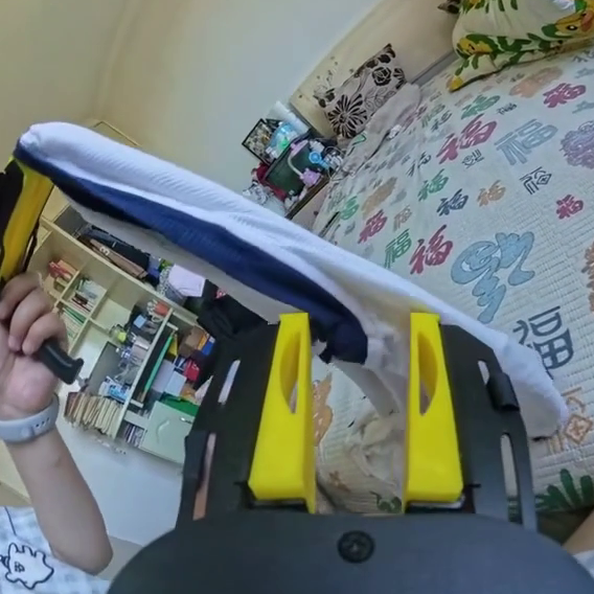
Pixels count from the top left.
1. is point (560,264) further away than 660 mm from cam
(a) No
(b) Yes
(a)
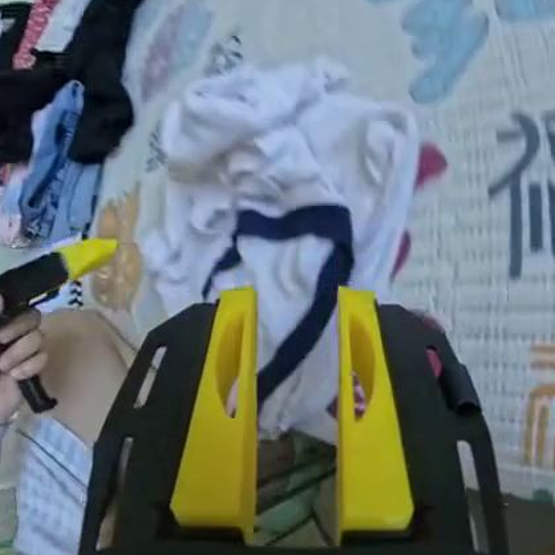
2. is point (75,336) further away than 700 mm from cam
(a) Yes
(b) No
(b)
